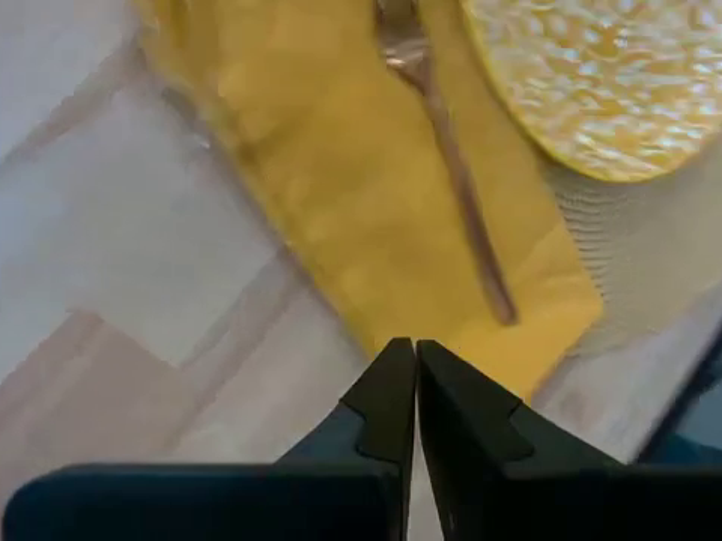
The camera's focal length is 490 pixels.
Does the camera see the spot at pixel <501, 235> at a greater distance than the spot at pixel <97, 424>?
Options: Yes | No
Yes
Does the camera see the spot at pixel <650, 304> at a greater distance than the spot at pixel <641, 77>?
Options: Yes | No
Yes
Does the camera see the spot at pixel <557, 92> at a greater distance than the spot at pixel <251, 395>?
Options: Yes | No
Yes
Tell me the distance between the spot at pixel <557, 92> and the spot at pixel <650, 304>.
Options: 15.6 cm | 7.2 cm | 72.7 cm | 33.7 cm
15.6 cm
